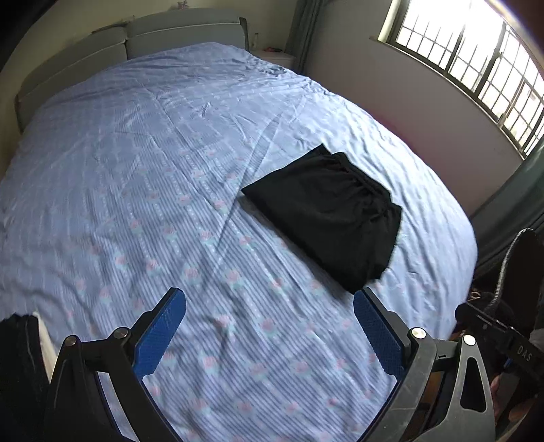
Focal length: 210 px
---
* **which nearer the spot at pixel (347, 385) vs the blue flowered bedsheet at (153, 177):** the spot at pixel (347, 385)
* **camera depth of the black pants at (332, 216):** 15.3 inches
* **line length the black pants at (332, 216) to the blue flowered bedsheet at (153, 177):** 14.5 inches
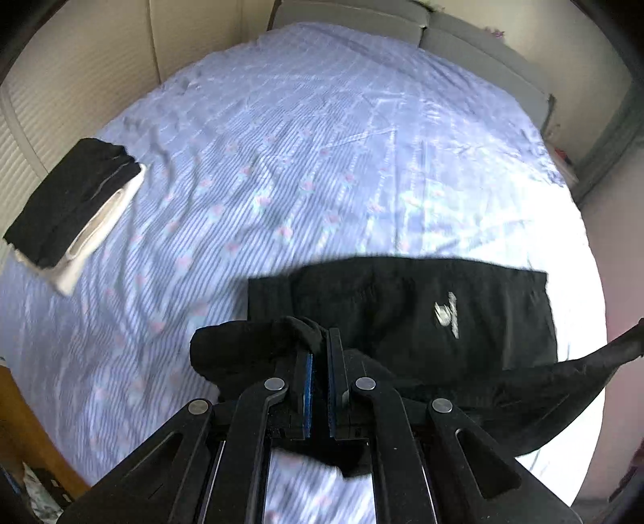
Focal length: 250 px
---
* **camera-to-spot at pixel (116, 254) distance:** 10.5 inches
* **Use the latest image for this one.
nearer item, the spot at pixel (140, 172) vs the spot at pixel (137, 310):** the spot at pixel (137, 310)
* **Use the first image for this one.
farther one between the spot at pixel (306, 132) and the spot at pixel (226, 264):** the spot at pixel (306, 132)
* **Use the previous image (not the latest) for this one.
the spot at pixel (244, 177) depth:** 16.3 inches
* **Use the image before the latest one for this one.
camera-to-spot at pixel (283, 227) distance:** 14.2 inches
